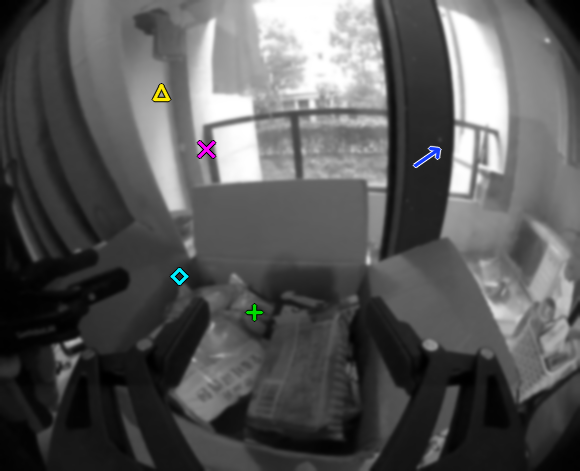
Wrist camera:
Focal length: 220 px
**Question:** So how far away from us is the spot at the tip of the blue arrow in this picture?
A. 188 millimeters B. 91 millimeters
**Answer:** A

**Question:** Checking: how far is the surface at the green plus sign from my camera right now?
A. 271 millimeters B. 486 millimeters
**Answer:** A

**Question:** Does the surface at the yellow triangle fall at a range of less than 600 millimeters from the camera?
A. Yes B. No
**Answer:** B

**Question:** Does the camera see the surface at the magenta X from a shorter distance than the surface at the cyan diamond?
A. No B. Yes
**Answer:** A

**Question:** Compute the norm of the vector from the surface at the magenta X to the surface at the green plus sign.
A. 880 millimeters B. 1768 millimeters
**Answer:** B

